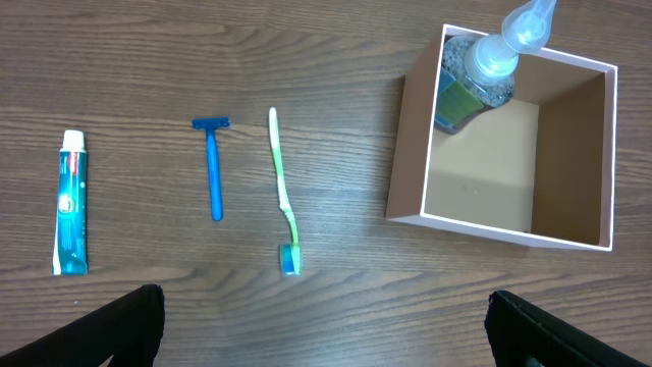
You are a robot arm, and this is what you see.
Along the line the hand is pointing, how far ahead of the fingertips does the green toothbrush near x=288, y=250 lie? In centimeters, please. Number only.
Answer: 21.7
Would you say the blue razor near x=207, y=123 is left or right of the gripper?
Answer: left
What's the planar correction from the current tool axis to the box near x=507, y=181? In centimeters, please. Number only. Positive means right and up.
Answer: (22.5, -10.6)
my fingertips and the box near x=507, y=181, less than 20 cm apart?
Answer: no
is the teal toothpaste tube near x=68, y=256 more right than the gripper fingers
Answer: no
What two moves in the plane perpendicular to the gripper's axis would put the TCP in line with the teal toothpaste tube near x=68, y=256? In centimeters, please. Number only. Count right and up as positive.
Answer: (-25.9, -13.8)
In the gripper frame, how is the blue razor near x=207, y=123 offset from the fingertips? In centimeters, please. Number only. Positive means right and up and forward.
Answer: (-13.4, -2.9, 29.0)
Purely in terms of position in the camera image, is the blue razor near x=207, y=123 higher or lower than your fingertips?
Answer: higher
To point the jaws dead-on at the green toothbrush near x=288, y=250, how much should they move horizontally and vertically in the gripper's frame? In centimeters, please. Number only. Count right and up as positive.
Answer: (-4.1, -14.7)
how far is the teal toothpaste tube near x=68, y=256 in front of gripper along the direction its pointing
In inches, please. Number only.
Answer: 7.6
